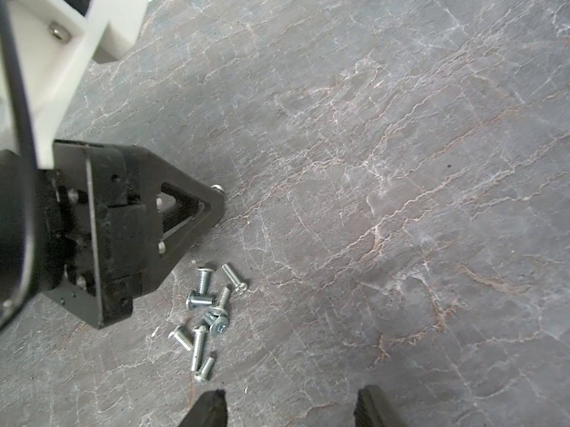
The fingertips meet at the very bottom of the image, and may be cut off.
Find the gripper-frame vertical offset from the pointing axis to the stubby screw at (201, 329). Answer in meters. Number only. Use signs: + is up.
-0.037

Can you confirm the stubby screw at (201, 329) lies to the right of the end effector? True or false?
False

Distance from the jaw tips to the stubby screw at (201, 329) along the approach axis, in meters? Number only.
0.077

